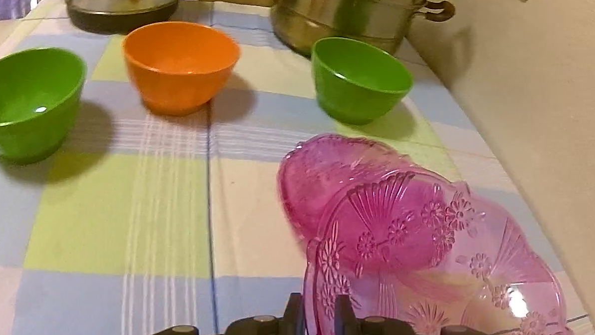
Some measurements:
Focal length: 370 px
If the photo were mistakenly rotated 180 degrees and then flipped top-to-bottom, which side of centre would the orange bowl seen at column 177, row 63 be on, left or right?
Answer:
Right.
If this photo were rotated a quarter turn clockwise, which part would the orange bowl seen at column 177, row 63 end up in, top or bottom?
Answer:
Top.
